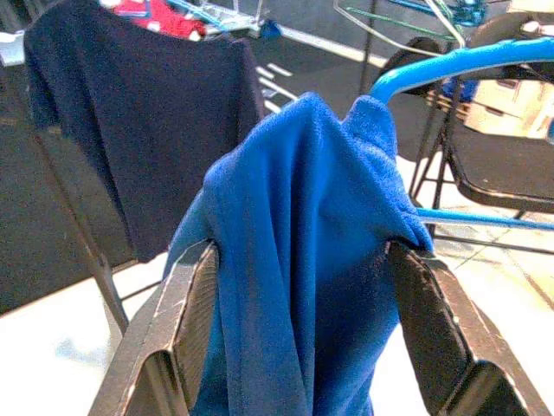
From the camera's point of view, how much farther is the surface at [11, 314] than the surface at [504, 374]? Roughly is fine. 92 cm
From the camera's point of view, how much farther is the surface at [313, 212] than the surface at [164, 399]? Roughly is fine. 3 cm
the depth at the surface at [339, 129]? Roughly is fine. 10 cm
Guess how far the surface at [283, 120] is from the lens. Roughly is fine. 9 cm
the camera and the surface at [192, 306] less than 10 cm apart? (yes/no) yes
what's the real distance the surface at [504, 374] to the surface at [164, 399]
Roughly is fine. 6 cm
